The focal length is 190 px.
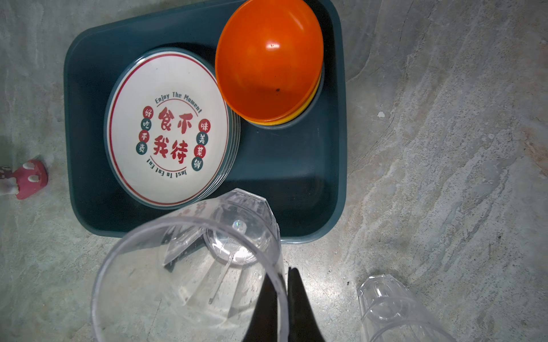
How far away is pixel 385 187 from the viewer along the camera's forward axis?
24.7 cm

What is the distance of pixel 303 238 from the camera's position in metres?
0.195

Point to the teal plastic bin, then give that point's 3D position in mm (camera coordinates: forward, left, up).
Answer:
(296, 183), at (264, -20, -19)

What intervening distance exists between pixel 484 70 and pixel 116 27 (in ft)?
1.447

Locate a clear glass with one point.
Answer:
[190, 267]

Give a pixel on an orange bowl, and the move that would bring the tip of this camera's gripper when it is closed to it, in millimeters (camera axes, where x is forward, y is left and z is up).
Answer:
(267, 59), offset (121, 15, 165)

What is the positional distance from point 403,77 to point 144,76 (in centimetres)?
34.6

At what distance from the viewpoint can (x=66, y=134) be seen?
0.253m

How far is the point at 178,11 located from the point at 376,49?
0.241 m

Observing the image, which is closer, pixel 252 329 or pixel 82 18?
pixel 252 329

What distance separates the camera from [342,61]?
0.186 meters

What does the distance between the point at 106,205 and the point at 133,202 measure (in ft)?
0.104

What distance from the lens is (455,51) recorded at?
0.752 feet

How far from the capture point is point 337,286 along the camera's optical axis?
26.2cm

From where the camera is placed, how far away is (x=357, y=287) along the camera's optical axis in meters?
0.257

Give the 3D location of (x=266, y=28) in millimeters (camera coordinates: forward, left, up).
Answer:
(198, 16, 135)

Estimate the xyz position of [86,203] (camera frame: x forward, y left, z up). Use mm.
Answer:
(261, 266, -45)

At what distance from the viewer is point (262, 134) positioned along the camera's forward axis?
27.3 cm

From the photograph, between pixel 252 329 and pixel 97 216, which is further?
pixel 97 216

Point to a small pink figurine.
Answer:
[29,178]

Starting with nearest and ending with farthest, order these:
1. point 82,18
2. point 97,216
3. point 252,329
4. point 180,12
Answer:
1. point 252,329
2. point 180,12
3. point 97,216
4. point 82,18
